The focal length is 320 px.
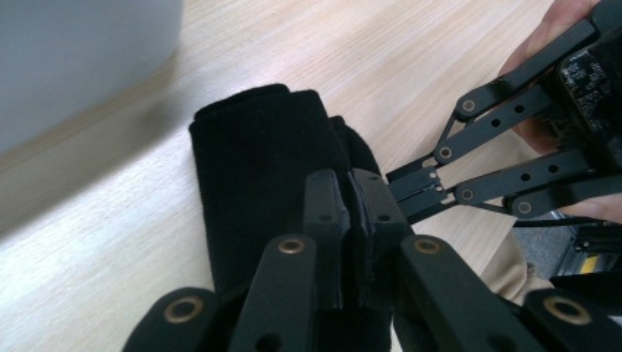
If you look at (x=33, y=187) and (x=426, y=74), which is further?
(x=426, y=74)

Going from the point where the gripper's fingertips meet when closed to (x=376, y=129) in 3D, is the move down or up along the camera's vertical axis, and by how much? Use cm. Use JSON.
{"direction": "up", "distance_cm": 3.5}

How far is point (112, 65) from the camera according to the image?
0.112 m

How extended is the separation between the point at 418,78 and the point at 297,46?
0.084 m

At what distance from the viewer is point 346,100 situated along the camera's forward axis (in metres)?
0.182

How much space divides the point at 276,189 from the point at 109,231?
76 millimetres

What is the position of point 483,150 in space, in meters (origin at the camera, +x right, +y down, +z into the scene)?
(0.117, -0.018, 0.215)

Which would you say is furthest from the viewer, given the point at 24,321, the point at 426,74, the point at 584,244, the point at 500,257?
the point at 584,244

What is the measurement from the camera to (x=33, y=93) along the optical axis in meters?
0.096

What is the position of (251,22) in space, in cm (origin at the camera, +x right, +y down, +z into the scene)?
(-3.2, -8.2, 16.9)

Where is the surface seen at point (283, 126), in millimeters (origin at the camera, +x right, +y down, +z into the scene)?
(-9, -17, 108)

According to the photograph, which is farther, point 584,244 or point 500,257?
point 584,244

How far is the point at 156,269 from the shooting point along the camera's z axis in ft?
0.429

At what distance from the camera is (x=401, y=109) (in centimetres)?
19.6

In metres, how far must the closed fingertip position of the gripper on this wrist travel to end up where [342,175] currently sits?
0.009

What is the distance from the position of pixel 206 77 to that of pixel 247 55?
2.5 centimetres

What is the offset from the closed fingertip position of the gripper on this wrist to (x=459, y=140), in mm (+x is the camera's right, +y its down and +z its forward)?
(56, -24, 27)

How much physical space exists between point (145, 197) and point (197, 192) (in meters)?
0.021

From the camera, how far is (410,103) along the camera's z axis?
199 millimetres

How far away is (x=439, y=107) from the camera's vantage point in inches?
8.18

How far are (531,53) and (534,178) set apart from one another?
0.176ft

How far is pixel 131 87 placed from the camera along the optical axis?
0.140m

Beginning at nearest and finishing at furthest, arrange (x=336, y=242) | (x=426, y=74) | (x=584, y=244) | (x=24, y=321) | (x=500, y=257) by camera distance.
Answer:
1. (x=336, y=242)
2. (x=24, y=321)
3. (x=426, y=74)
4. (x=500, y=257)
5. (x=584, y=244)

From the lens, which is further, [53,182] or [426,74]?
[426,74]

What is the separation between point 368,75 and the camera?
0.191m

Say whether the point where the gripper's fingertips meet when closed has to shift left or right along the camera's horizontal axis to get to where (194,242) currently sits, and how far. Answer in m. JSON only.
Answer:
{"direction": "left", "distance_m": 0.060}

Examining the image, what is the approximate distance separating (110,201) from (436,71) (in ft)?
0.667
